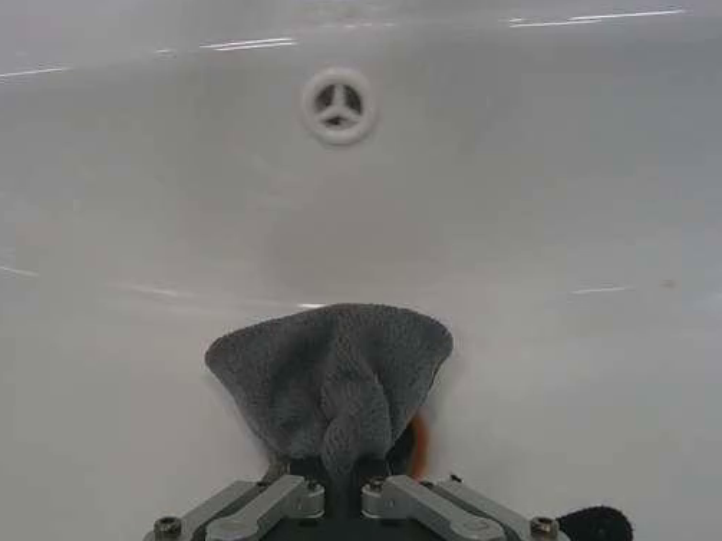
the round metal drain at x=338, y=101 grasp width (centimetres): 3
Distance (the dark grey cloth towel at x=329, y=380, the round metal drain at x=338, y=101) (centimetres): 11
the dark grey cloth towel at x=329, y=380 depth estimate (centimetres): 19
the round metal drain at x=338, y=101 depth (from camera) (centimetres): 21
